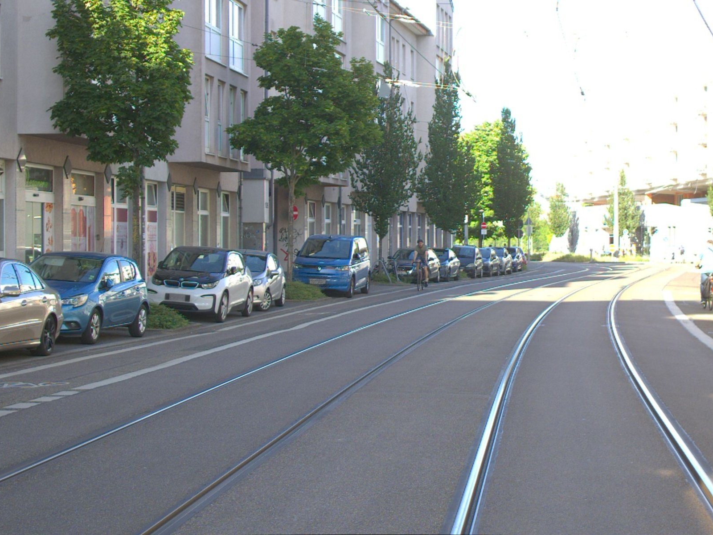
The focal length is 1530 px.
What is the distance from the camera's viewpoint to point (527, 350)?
2181 centimetres

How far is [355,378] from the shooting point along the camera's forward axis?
17.3 m

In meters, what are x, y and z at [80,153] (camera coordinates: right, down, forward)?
(-6.27, -2.58, 34.73)

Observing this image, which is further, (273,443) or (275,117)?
(275,117)

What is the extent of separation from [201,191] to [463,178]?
28496mm

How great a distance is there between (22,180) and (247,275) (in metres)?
5.43

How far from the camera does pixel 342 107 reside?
4342 cm

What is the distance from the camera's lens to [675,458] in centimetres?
1095

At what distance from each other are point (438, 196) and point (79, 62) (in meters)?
43.0

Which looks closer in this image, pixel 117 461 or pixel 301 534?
pixel 301 534

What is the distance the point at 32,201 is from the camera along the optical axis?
32.0 metres

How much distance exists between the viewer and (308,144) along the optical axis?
44.8m

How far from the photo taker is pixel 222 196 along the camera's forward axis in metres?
48.5

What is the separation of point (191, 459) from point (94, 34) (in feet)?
69.9

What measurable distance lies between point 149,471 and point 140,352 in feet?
41.3

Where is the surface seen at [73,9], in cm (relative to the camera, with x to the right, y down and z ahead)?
(-571, -518, 3083)

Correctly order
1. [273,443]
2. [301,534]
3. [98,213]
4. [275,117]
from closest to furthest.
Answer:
1. [301,534]
2. [273,443]
3. [98,213]
4. [275,117]

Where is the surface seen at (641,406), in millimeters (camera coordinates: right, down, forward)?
(2675, 1296, 14324)

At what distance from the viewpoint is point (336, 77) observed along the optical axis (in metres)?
45.6

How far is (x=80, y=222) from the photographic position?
114 ft

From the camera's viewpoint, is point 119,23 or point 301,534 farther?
point 119,23

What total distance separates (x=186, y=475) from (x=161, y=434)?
2178 millimetres

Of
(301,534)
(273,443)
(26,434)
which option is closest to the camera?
(301,534)
